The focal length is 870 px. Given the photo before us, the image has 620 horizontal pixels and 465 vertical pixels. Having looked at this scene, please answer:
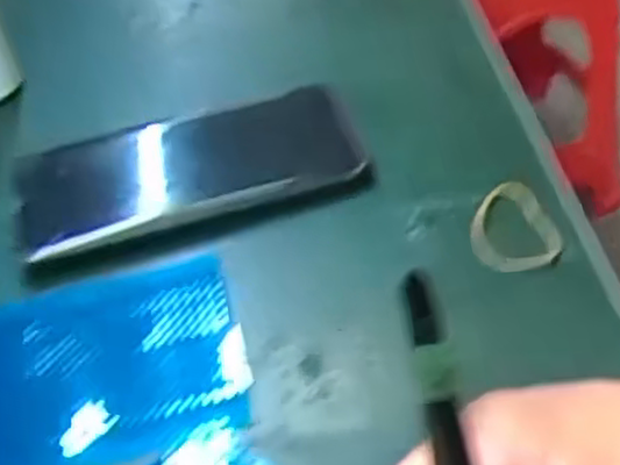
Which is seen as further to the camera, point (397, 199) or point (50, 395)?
point (397, 199)

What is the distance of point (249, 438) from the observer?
318 millimetres

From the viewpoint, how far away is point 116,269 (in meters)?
0.38

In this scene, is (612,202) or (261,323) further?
(612,202)

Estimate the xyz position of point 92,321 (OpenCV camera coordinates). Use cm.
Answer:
(-9.0, 3.7, 36.2)

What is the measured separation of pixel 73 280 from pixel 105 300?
20 mm

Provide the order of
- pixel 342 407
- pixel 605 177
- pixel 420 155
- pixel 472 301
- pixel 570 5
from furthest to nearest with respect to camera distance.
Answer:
pixel 605 177 → pixel 570 5 → pixel 420 155 → pixel 472 301 → pixel 342 407

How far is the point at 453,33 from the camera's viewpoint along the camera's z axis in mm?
476

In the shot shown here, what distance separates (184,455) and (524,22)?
0.95m

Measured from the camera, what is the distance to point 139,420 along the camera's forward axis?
0.33 m

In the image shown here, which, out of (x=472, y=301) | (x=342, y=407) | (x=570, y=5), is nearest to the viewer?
(x=342, y=407)

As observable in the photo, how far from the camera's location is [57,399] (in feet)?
1.10

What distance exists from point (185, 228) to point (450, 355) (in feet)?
0.64

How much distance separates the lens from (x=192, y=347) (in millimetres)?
347

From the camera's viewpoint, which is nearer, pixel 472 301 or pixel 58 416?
pixel 58 416

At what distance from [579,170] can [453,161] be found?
3.448 feet

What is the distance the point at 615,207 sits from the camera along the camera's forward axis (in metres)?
1.42

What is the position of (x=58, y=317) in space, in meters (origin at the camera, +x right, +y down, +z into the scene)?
(-0.104, 0.035, 0.365)

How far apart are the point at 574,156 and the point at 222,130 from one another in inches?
42.17

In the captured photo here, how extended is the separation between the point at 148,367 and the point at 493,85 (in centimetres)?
22.6

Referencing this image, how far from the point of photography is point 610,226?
142.9cm

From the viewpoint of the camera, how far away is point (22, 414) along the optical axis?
13.10 inches

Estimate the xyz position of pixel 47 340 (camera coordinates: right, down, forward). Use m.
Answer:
(-0.107, 0.044, 0.359)
